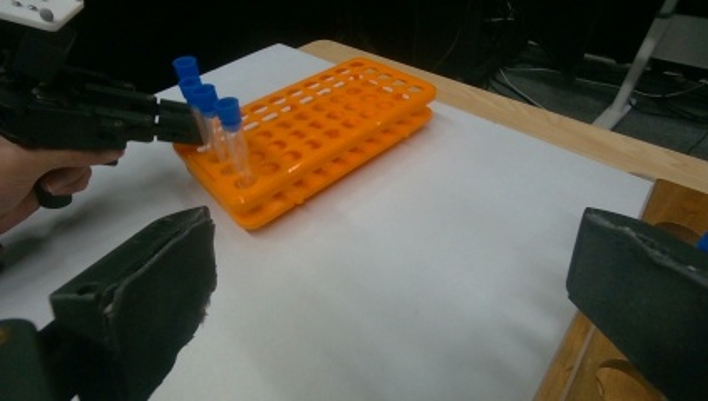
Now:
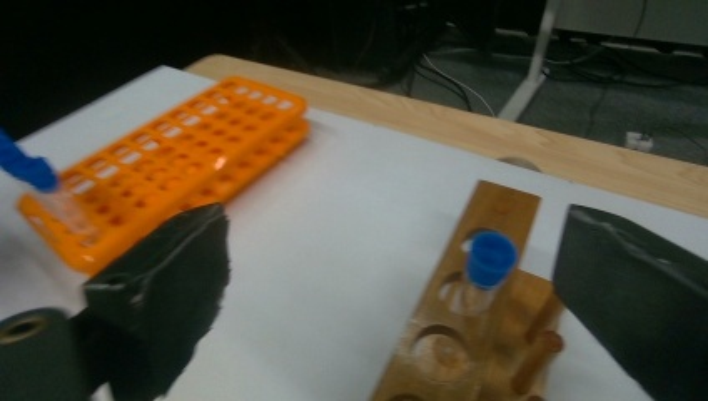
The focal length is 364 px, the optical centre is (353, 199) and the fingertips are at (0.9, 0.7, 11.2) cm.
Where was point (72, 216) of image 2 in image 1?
[239, 157]
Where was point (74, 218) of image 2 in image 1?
[240, 158]
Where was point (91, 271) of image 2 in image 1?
[236, 213]
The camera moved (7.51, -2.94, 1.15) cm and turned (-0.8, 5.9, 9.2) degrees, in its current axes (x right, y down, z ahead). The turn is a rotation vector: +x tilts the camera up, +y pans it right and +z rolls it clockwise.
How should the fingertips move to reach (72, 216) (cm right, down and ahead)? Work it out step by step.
In image 1: (239, 157)
Lens distortion: small
Corrected for the turn = (239, 157) rotated by (0.8, -5.9, -9.2) degrees = (190, 173)
Parallax in x = 190 - 72 = 118 px
Pixels from centre = 190 - 353 = -163 px
Depth = (focal length * move right - pixels from centre * move ahead) / parallax = (364 * 7.51 - (-163) * 1.15) / 118 = (2733.64 - (-187.45)) / 118 = 2921.09 / 118 = 24.8 cm
Right of the camera: about -19.4 cm
Down from the camera: about 1.1 cm
From the fingertips = (right, down, depth) - fingertips = (-19.4, 1.1, 24.8) - (0.9, 0.7, 11.2) = (-20.3, 0.4, 13.6) cm
Between the fingers? no
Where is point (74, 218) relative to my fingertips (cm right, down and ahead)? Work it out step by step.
In image 1: (240, 158)
Lens distortion: small
Corrected for the turn = (240, 158) rotated by (0.8, -5.9, -9.2) degrees = (192, 174)
Parallax in x = 192 - 74 = 118 px
Pixels from centre = 192 - 353 = -161 px
Depth = (focal length * move right - pixels from centre * move ahead) / parallax = (364 * 7.51 - (-161) * 1.15) / 118 = (2733.64 - (-185.15)) / 118 = 2918.79 / 118 = 24.7 cm
Right of the camera: about -19.1 cm
Down from the camera: about 1.2 cm
From the fingertips = (right, down, depth) - fingertips = (-19.1, 1.2, 24.7) - (0.9, 0.7, 11.2) = (-20.0, 0.5, 13.5) cm
Between the fingers? no
